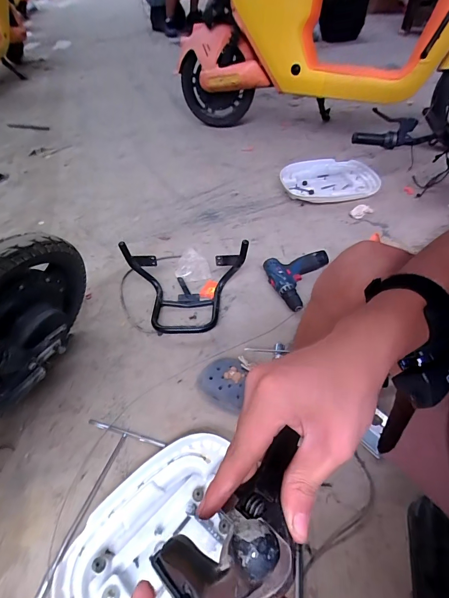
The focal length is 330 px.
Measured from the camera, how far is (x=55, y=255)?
63.2 centimetres

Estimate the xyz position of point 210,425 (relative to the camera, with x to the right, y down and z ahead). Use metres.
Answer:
(-0.029, 0.266, 0.701)

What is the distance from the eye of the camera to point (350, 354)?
22.2 cm

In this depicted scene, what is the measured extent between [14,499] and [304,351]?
2.247 ft

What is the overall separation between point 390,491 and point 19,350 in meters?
0.687

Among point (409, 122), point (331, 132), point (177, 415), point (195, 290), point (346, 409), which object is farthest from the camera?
point (331, 132)

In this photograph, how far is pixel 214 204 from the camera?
125.9cm

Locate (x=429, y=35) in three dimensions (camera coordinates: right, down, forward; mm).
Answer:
(742, -955, 1212)

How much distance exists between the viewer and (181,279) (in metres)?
0.963

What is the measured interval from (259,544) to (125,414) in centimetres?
69.0

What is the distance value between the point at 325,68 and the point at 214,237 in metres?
0.880

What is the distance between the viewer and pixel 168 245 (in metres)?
1.099

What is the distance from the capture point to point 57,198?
1.323m

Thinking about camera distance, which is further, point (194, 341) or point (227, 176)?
point (227, 176)

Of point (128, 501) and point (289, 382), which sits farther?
point (128, 501)

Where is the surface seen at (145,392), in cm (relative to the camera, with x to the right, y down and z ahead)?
(-17.9, 21.2, 75.5)

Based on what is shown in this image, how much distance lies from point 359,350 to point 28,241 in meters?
0.575

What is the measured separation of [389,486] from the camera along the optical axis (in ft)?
1.985

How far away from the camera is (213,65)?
58.09 inches

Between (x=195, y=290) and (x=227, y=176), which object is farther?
(x=227, y=176)

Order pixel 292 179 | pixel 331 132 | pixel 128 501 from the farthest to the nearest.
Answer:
1. pixel 331 132
2. pixel 292 179
3. pixel 128 501

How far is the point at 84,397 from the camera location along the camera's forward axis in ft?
2.479

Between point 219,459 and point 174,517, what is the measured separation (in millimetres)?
121
